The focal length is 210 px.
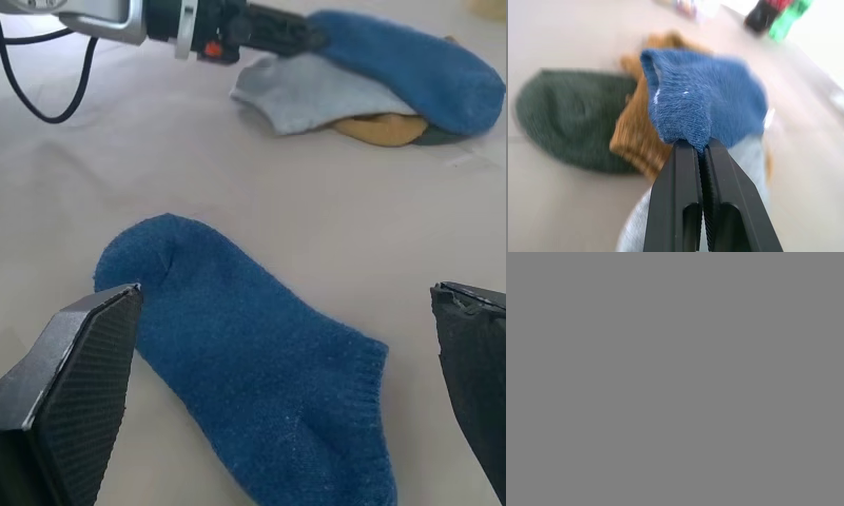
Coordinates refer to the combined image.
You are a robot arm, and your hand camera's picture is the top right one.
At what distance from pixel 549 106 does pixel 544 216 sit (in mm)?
63

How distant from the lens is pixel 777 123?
0.946 feet

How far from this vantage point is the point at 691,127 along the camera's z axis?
91 mm

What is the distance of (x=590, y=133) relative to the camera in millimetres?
128

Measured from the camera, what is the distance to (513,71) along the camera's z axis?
14.2 cm

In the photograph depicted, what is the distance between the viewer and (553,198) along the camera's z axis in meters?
0.10

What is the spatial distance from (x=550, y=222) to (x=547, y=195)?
1.4 cm

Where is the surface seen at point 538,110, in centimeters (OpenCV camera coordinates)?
(-8.0, -1.0, 11.9)

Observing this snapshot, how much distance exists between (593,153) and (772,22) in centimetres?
50.4

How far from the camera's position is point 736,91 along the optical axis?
0.471ft

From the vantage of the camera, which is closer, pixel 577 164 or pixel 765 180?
pixel 577 164

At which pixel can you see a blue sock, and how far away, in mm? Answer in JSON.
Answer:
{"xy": [718, 99], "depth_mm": 122}

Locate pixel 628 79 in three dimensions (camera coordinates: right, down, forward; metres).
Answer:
(-0.039, -0.040, 0.173)

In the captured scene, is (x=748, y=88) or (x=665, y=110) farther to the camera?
(x=748, y=88)

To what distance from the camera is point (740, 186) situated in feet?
0.21

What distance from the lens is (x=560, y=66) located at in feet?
0.54

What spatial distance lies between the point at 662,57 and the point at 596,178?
0.08m

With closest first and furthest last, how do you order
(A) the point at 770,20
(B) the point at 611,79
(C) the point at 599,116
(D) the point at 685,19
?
1. (C) the point at 599,116
2. (B) the point at 611,79
3. (D) the point at 685,19
4. (A) the point at 770,20
